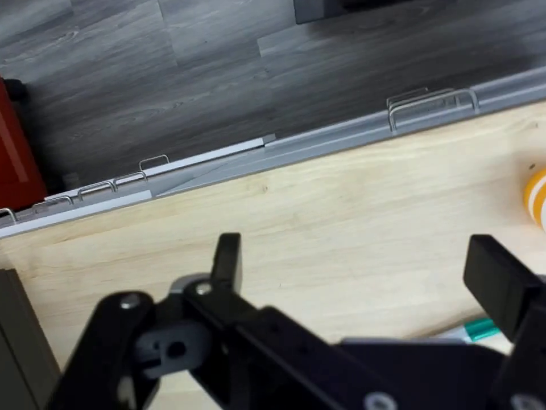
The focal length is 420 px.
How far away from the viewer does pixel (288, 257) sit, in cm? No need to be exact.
51 cm
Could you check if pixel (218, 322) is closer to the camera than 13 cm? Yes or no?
yes
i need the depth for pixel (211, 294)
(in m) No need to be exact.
0.11 m
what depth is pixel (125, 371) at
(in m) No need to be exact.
0.09 m
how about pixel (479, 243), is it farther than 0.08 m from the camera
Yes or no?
yes
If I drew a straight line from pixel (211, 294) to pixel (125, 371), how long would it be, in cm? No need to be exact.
3 cm
